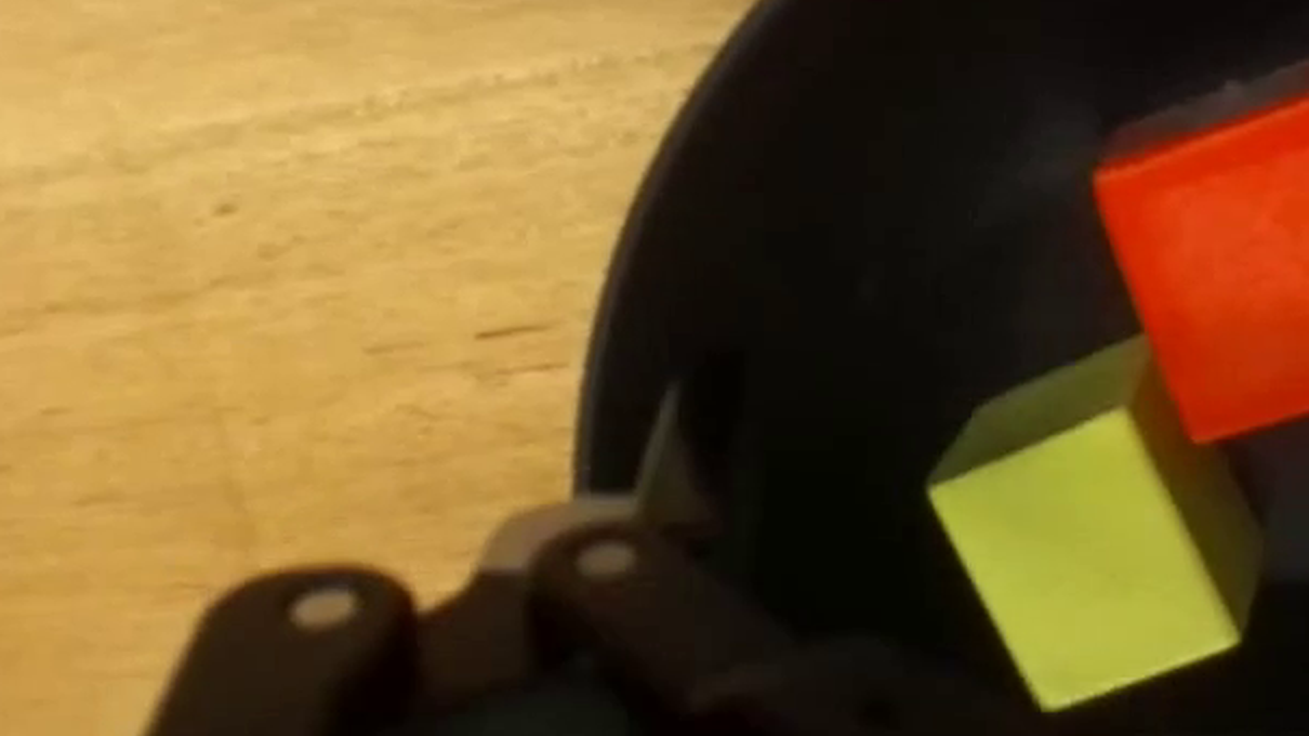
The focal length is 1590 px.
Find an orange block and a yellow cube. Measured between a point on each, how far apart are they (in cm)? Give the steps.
Orange block: at (1275, 213), depth ≈ 18.5 cm
Yellow cube: at (1102, 531), depth ≈ 18.8 cm
Difference across the image ≈ 4.3 cm
Depth difference = 18.8 − 18.5 = 0.3 cm
Straight-line distance = √(difference across the image² + depth difference²) = √(4.3² + 0.3²) = 4.3 cm
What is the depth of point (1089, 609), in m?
0.19
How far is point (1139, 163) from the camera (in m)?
0.19
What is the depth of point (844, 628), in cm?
20.5
